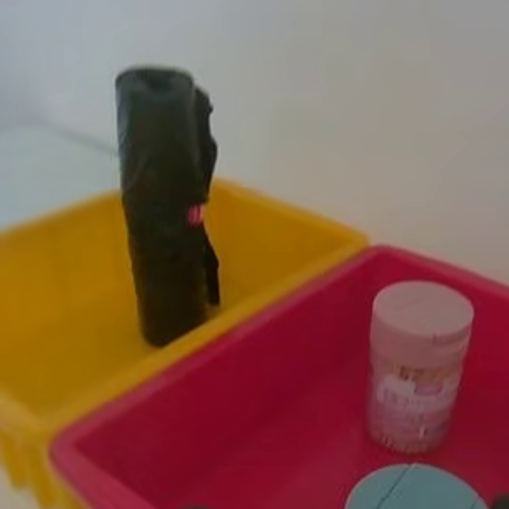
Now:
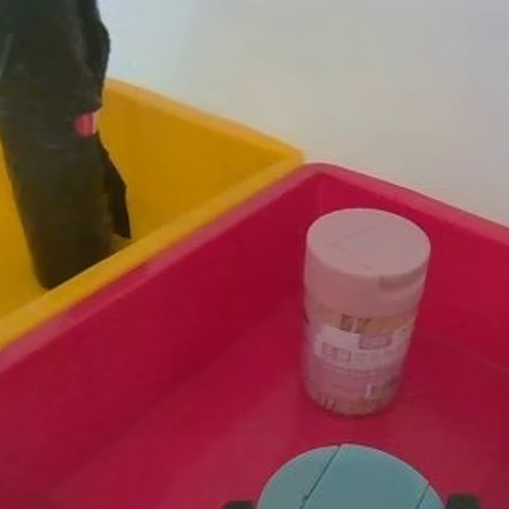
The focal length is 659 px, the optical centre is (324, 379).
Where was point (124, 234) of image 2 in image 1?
[214, 302]
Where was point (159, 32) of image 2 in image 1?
[243, 135]
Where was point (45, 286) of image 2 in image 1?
[155, 344]
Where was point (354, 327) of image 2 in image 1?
[411, 377]
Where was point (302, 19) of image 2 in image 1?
[366, 125]
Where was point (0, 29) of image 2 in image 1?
[140, 146]
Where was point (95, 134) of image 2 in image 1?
[201, 222]
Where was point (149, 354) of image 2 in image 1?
[242, 397]
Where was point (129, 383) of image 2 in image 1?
[225, 420]
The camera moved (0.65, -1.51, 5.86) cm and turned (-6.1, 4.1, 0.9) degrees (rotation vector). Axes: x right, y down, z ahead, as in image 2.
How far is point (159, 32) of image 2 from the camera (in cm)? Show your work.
In image 1: (243, 135)
Lens distortion: small
Without the rotation = (243, 135) rotated by (6.1, -4.1, -0.9) degrees = (185, 50)
Shift in x = 185 - 159 = 26 px
Pixels from centre = 185 - 324 = -139 px
Depth = (focal length · move right - pixels from centre · move ahead) / shift = (659 · 0.65 - (-139) · 5.86) / 26 = (428.35 - (-814.54)) / 26 = 1242.89 / 26 = 47.8 cm
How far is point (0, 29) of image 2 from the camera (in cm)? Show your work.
In image 1: (140, 146)
Lens distortion: too large to triangulate
Estimated depth ≈ 25.3 cm
